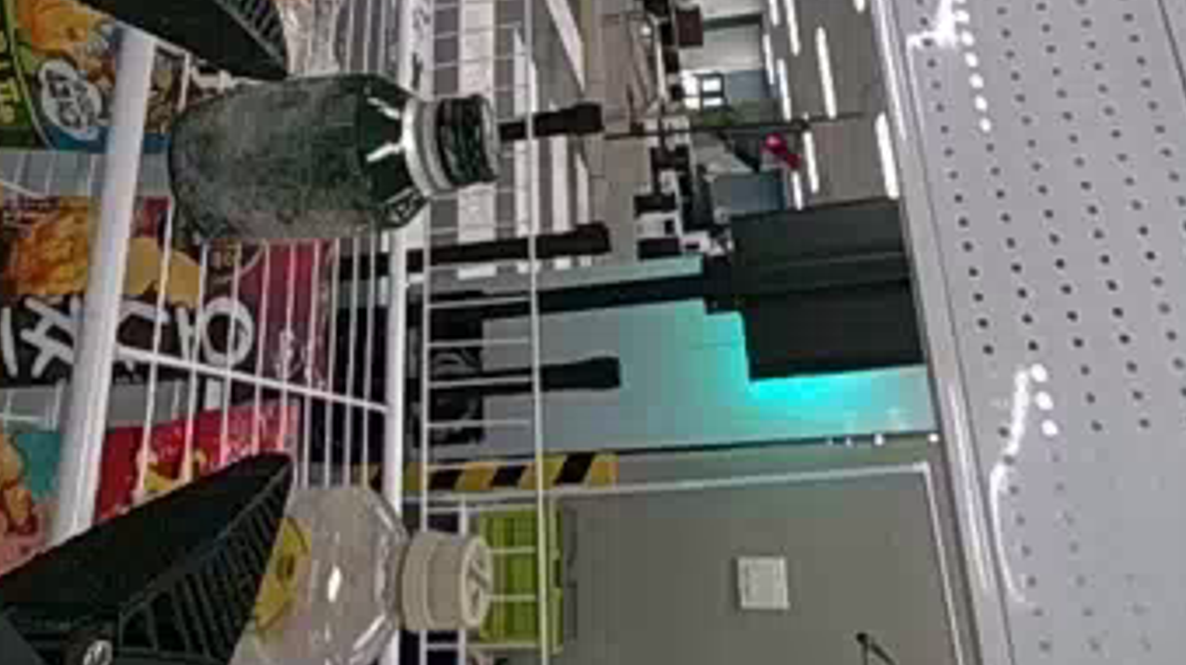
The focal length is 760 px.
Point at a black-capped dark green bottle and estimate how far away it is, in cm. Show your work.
Pixel: (285, 155)
Edge pixels: (169, 157), (498, 157)
Size in pixels = 498 - 169 = 329 px
True size: about 13.5 cm
Distance from the camera = focal length * true size / size in pixels = 760 * 13.5 / 329 = 31.2 cm
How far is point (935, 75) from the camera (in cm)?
50.1
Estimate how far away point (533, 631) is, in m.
1.698
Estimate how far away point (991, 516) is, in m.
0.421
